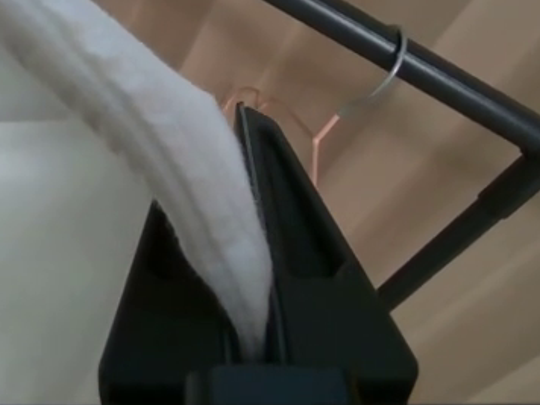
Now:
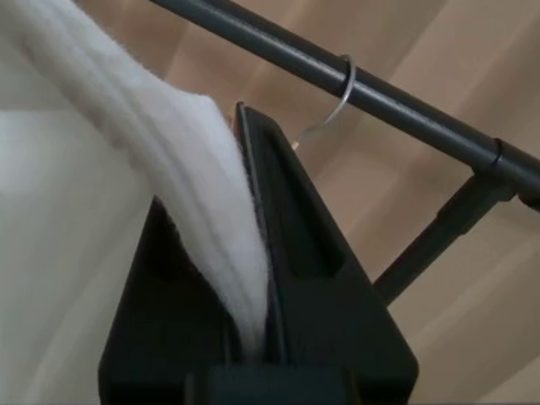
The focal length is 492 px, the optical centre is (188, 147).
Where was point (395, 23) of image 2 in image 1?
[432, 1]
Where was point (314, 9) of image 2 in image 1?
out of view
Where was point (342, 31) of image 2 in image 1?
[376, 7]
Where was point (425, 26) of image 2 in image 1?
[464, 5]
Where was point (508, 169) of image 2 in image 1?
out of view
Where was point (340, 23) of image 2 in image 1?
out of view
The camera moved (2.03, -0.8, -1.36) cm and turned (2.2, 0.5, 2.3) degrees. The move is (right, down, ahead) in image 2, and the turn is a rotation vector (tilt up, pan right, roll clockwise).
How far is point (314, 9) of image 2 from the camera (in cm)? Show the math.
Match in image 1: out of view, so can't triangulate
Estimated depth ≈ 53.9 cm
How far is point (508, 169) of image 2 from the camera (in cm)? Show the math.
Match in image 1: out of view, so can't triangulate
Estimated depth ≈ 31.5 cm
